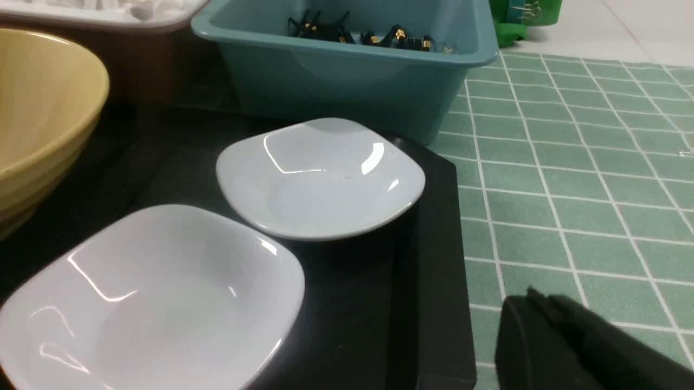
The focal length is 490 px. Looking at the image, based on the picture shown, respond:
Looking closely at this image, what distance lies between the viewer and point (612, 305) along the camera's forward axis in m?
0.264

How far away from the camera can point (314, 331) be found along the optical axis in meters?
0.238

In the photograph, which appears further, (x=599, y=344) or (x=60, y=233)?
(x=60, y=233)

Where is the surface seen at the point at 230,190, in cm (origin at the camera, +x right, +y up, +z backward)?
(-7.3, 0.8, -28.3)

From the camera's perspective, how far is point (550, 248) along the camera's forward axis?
0.298m

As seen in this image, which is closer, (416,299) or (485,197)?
(416,299)

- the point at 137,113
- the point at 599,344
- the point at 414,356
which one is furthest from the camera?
the point at 137,113

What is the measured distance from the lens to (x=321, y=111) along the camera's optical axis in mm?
369

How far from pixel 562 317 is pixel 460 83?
260 mm

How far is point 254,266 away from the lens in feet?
0.796

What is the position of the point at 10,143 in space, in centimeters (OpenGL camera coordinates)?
(-22.1, 3.9, -31.4)

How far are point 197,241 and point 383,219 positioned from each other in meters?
0.096

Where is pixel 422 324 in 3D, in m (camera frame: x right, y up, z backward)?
(0.027, -0.051, -0.207)

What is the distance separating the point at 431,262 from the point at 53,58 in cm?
25.8

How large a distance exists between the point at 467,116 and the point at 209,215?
25.4cm

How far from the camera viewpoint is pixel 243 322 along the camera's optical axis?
0.231 meters

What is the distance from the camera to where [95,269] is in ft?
0.774

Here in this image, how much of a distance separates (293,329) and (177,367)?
5.4 centimetres

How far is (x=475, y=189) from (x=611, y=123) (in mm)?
158

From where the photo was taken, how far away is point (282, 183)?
318mm

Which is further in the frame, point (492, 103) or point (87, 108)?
point (492, 103)

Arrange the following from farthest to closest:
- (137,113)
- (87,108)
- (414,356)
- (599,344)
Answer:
(137,113), (87,108), (414,356), (599,344)

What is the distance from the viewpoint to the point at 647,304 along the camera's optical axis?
0.869 feet
